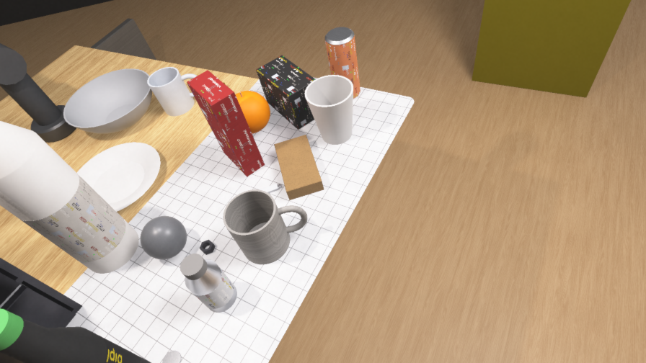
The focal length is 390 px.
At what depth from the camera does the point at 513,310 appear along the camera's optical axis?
4.037 ft

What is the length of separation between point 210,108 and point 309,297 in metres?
0.940

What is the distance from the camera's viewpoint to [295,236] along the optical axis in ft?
1.985

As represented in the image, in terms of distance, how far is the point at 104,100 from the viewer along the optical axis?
2.920 feet

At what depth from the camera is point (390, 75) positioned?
2.053 m

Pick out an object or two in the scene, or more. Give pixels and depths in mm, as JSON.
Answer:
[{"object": "plate", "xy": [122, 173], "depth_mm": 753}, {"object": "ball", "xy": [163, 237], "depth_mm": 572}, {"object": "nut", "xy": [206, 244], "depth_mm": 617}, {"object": "bottle", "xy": [208, 283], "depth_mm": 492}]

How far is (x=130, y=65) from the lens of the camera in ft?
3.309

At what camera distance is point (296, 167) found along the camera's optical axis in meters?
0.660

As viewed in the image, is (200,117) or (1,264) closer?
(1,264)

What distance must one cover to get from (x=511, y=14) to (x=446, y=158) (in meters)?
0.641

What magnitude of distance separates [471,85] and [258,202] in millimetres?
1632

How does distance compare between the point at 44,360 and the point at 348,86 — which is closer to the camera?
the point at 44,360

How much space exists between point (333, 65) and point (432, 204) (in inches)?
37.32

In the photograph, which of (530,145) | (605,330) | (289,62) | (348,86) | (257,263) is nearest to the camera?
(257,263)

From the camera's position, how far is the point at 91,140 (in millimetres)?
840

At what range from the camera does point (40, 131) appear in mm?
831

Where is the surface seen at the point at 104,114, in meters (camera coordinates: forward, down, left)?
(0.881, -0.152, 0.493)

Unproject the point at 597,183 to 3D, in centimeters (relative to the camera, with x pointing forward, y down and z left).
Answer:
(146.2, 0.7, -102.6)
